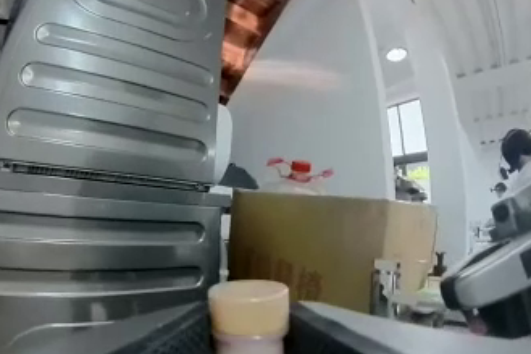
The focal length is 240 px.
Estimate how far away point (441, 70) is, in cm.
142.1
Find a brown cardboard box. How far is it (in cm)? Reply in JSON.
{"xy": [320, 244], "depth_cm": 56.3}
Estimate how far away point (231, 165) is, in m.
1.403
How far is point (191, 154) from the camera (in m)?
0.511
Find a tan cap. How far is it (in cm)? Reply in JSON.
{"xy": [244, 309], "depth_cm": 8.6}
